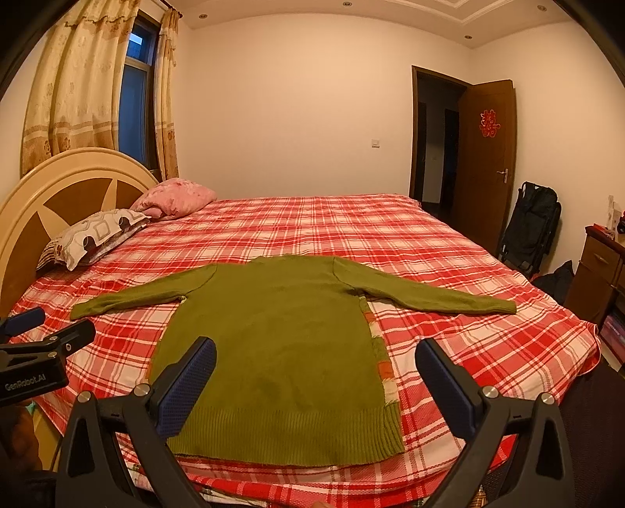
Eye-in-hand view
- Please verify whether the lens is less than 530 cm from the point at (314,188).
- Yes.
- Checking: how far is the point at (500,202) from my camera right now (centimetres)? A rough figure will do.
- Roughly 186 cm.
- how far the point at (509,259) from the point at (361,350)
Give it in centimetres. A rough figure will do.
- Roughly 226 cm.
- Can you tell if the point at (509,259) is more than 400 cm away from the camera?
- No.
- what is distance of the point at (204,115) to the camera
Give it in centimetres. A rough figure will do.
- Roughly 181 cm.
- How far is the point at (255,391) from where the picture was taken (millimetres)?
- Roughly 305 mm.
